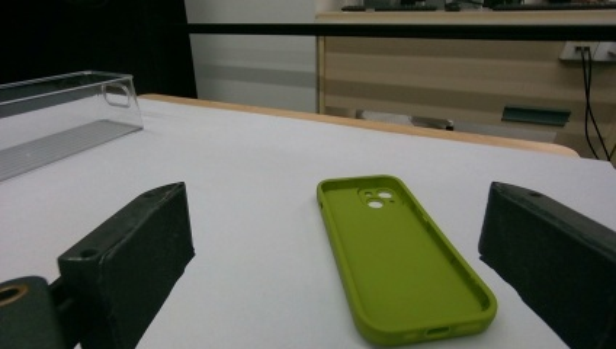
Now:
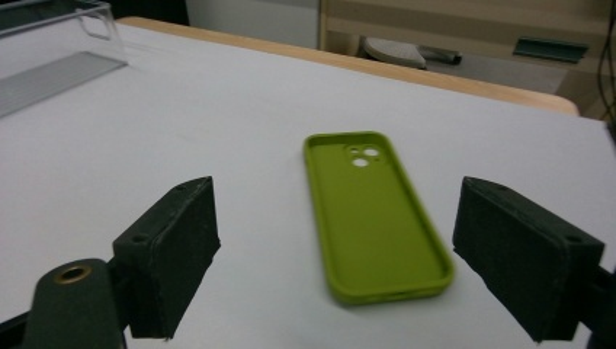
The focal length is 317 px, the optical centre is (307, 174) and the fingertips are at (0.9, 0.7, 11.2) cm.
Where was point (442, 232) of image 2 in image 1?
[471, 264]
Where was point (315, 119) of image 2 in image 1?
[326, 169]
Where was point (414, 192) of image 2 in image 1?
[436, 228]
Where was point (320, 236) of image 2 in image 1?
[342, 273]
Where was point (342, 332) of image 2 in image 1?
out of view
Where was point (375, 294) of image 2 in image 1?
[412, 330]
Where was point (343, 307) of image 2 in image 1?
[376, 347]
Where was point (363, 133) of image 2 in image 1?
[376, 176]
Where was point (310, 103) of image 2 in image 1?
[319, 155]
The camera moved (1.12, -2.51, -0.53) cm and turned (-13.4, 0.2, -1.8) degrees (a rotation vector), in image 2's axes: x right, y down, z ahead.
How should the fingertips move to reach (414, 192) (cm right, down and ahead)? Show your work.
Same point in image 1: (436, 228)
Lens distortion: small
Corrected for the turn = (436, 228) rotated by (13.4, -0.2, 1.8) degrees = (432, 157)
Shift in y = 157 − 192 = -35 px
Pixels from centre = 157 − 174 = -17 px
Depth = (focal length × move down − pixels from centre × move ahead) ÷ shift = (317 × (-2.51) − (-17) × (-0.53)) ÷ (-35) = (-795.67 − 9.01) ÷ (-35) = -804.68 ÷ (-35) = 23.0 cm
Right of the camera = (x − centre x) × depth ÷ focal length = (414 − 307) × 23.0 ÷ 317 = 7.8 cm
Down from the camera = (y − centre y) × depth ÷ focal length = (192 − 174) × 23.0 ÷ 317 = 1.3 cm
From the fingertips = (right, down, depth) − fingertips = (7.8, 1.3, 23.0) − (0.9, 0.7, 11.2) = (6.9, 0.6, 11.8) cm
Between the fingers? no
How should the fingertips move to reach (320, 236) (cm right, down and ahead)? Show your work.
Same point in image 1: (342, 273)
Lens distortion: small
Corrected for the turn = (342, 273) rotated by (13.4, -0.2, 1.8) degrees = (338, 197)
Shift in y = 197 − 236 = -39 px
Pixels from centre = 197 − 174 = 23 px
Depth = (focal length × move down − pixels from centre × move ahead) ÷ shift = (317 × (-2.51) − 23 × (-0.53)) ÷ (-39) = (-795.67 − (-12.19)) ÷ (-39) = -783.48 ÷ (-39) = 20.1 cm
Right of the camera = (x − centre x) × depth ÷ focal length = (320 − 307) × 20.1 ÷ 317 = 0.8 cm
Down from the camera = (y − centre y) × depth ÷ focal length = (236 − 174) × 20.1 ÷ 317 = 3.9 cm
From the fingertips = (right, down, depth) − fingertips = (0.8, 3.9, 20.1) − (0.9, 0.7, 11.2) = (-0.1, 3.2, 8.9) cm
Between the fingers? no
